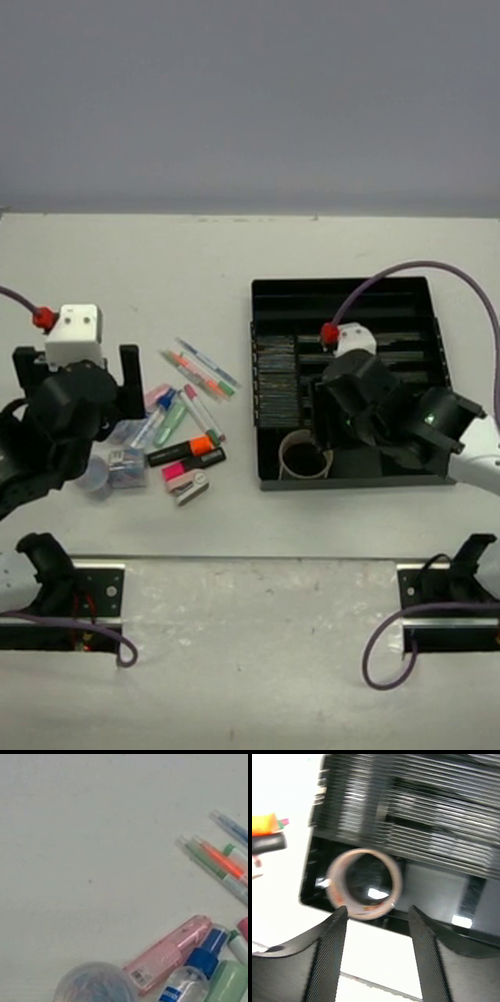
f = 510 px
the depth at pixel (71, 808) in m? Roughly 0.458 m.
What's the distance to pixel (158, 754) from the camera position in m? The camera is 0.479 m from pixel (158, 754).
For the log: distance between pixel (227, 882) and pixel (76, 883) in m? Estimated: 0.126 m.
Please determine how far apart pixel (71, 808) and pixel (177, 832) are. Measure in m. I'd say 0.096 m.
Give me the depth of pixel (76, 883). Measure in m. About 0.428 m from the camera.
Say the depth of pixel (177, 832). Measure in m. Estimated at 0.445 m.
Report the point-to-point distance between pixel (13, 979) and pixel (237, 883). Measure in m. 0.197 m
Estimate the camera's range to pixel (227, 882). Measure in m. Looks like 0.419 m.
